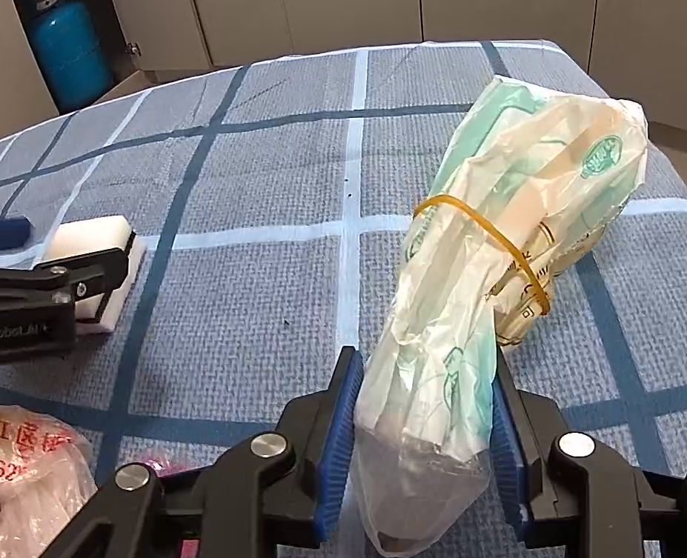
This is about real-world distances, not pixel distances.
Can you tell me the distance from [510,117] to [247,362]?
0.137 m

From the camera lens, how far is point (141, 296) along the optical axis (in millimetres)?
221

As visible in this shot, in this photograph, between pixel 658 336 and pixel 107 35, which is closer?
pixel 658 336

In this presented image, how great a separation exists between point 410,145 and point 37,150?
0.382 m

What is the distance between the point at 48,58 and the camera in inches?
54.36

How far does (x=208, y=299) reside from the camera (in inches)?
8.31

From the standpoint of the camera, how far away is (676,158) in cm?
88.0

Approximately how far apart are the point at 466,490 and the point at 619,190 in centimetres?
9.6

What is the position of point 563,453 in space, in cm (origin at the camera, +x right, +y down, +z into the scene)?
(3.7, 3.1, 6.8)

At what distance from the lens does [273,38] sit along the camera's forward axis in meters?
1.274

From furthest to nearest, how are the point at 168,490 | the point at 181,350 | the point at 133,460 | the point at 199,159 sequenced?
the point at 199,159, the point at 181,350, the point at 133,460, the point at 168,490

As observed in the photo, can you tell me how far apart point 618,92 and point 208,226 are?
1.042 metres

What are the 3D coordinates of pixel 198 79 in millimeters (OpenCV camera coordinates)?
(-138, -176, 373)

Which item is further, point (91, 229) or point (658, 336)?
point (91, 229)

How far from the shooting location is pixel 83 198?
287 millimetres

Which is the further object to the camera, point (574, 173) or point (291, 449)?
point (574, 173)

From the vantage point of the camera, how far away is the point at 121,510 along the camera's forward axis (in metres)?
0.061

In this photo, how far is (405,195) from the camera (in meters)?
0.230

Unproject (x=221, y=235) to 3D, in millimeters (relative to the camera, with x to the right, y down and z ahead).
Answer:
(-65, -22, 236)

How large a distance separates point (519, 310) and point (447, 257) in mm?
24

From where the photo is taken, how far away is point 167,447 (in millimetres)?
167

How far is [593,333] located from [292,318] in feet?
0.409

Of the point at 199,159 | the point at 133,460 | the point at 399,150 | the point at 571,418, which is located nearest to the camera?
the point at 571,418
